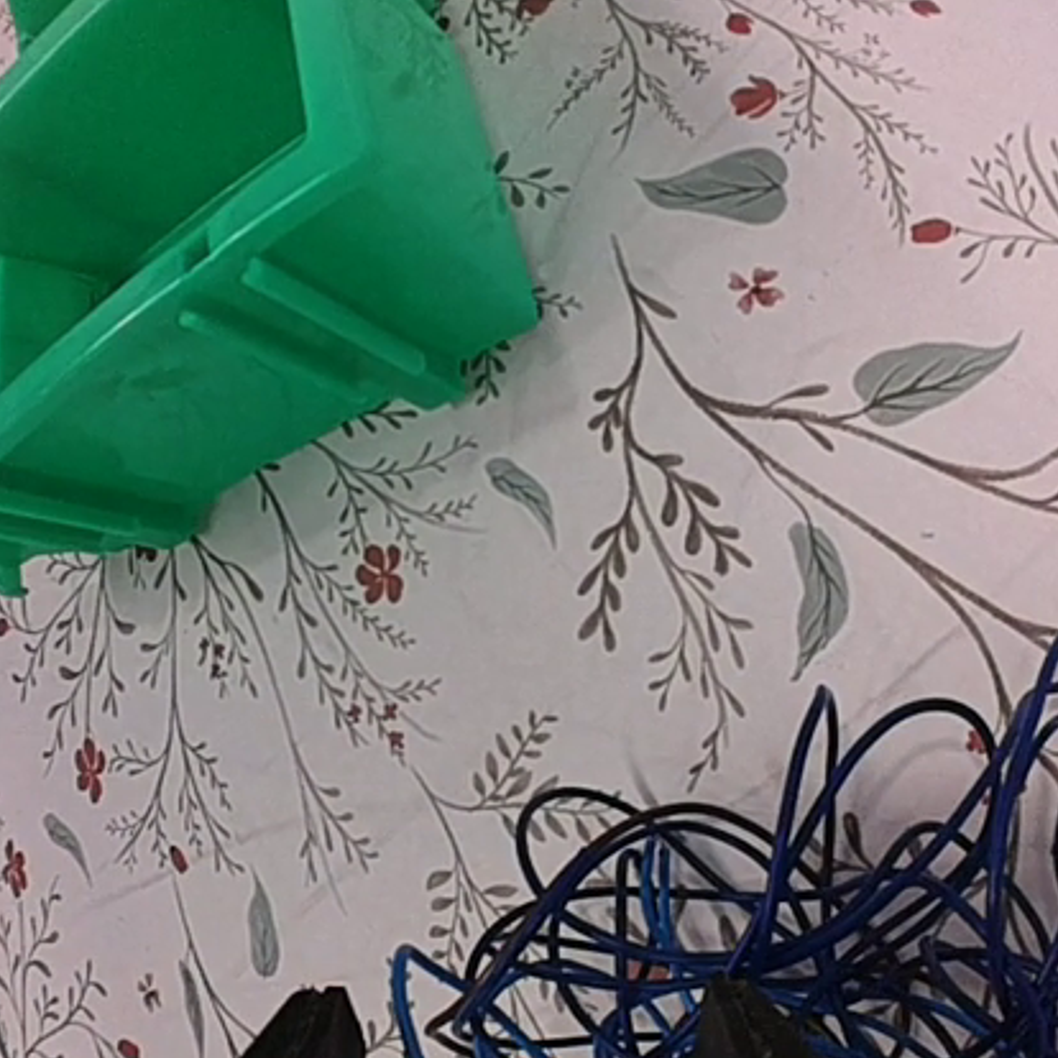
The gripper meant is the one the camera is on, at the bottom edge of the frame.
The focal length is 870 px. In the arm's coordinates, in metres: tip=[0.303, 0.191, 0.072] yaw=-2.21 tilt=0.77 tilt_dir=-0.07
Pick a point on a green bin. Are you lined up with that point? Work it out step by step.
Green bin: at (236, 215)
Spot straight below the gripper: (676, 925)
Offset right in the image ~ -0.038 m
Offset up in the image ~ 0.111 m
Image right, in the arm's axes = (cos(yaw), sin(yaw)) = (cos(-2.21), sin(-2.21)) = (-0.597, -0.803)
Image up, in the arm's axes = (-sin(yaw), cos(yaw)) = (0.803, -0.597)
Move = offset right * image right + offset up * image up = -0.038 * (-0.597, -0.803) + 0.111 * (0.803, -0.597) = (0.112, -0.036) m
Target = tip + move = (0.303, 0.191) + (0.112, -0.036) = (0.415, 0.155) m
Length of the move = sqrt(0.112**2 + (-0.036)**2) = 0.118 m
Lined up (within 0.02 m)? 0.118 >= 0.02, so no
